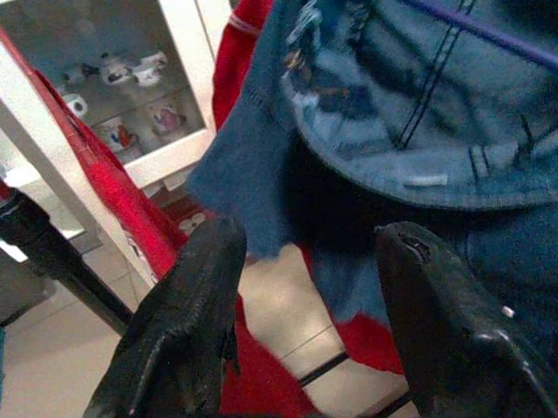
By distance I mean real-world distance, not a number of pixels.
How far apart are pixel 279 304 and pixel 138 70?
2.183ft

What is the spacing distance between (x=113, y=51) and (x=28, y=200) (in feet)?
1.825

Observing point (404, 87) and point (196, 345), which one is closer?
point (196, 345)

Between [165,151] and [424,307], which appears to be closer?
[424,307]

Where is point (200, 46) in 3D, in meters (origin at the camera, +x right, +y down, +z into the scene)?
(-0.158, -0.316, 0.688)

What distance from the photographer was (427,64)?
0.229 m

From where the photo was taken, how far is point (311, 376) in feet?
2.745

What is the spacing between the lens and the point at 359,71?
254mm

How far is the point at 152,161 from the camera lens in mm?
768

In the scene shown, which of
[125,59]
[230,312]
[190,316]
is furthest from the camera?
[125,59]

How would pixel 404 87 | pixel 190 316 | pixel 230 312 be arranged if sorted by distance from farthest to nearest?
pixel 404 87 > pixel 230 312 > pixel 190 316

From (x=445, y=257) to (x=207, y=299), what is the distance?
0.162 ft

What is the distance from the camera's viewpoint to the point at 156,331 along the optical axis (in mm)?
59

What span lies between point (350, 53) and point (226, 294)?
22.6 centimetres

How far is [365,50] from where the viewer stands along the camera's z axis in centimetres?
24.8

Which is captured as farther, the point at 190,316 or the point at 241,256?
the point at 241,256

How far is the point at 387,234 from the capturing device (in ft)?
0.301

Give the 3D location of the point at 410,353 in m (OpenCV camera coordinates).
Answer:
(0.028, 0.032, 0.077)

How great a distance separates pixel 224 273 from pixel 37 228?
251mm

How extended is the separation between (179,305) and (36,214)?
254 millimetres

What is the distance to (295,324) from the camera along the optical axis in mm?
919

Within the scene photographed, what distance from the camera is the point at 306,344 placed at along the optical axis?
0.884 meters

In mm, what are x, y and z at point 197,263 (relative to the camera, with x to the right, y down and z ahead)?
(-17, 11, 73)
